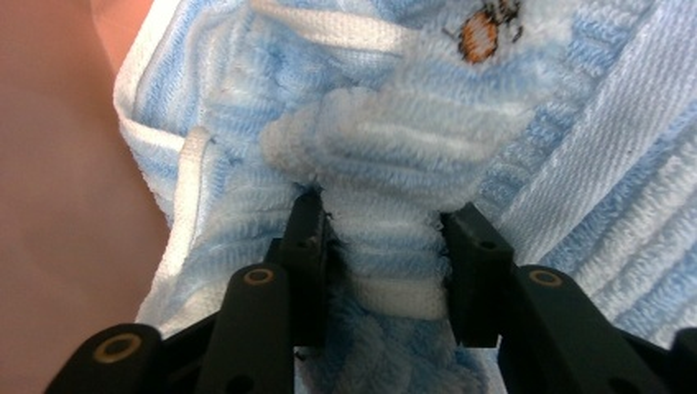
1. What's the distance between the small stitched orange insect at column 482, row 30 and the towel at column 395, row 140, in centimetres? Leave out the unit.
4.5
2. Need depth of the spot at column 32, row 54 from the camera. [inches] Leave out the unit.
4.7
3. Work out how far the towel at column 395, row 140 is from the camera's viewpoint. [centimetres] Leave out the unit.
8.3
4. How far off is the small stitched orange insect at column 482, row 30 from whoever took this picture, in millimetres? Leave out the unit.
98
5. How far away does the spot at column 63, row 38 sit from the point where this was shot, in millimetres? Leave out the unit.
128
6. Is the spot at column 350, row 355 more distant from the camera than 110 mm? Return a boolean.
false
